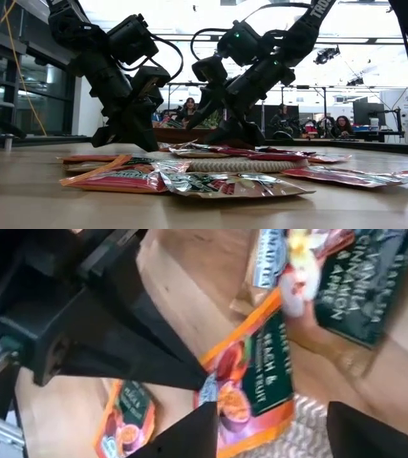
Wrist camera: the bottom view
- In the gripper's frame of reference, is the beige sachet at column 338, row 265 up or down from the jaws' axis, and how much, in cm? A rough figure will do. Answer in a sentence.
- In the eye-in-hand camera, the up/down gap between the gripper's aim and the beige sachet at column 338, row 265 is 5 centimetres up.
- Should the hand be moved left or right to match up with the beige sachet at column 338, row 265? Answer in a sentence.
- Horizontally, the beige sachet at column 338, row 265 is offset from the gripper to the right.
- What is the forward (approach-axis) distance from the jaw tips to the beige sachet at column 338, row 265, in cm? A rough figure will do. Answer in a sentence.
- The approach depth from the fingertips to the beige sachet at column 338, row 265 is about 3 centimetres.
